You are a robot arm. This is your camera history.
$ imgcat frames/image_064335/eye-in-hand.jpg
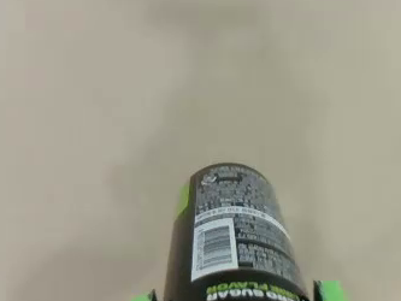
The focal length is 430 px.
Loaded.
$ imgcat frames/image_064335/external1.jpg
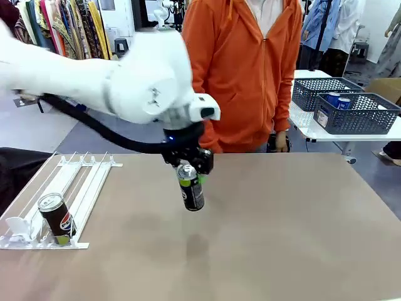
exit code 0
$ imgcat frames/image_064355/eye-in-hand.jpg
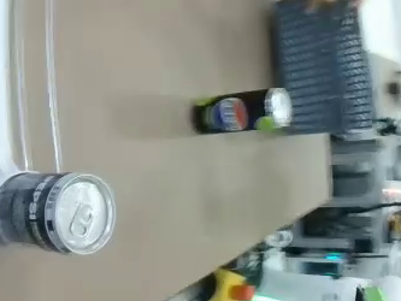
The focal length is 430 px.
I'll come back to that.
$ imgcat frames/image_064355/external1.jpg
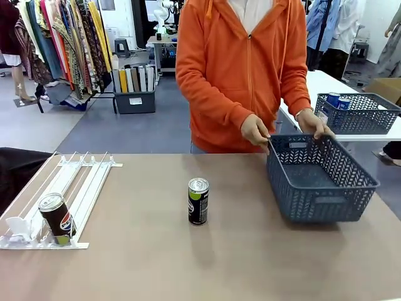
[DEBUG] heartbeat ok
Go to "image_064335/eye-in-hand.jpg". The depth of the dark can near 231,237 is 14.6 cm.
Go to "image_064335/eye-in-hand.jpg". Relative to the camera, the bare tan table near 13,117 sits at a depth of 30.5 cm.
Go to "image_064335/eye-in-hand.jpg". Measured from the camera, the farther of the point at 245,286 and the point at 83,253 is the point at 83,253.
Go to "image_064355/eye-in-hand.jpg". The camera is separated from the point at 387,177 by 269.2 cm.
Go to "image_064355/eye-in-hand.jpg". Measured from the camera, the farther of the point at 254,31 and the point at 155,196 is the point at 254,31.
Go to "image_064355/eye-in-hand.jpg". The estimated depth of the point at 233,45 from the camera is 75.9 cm.
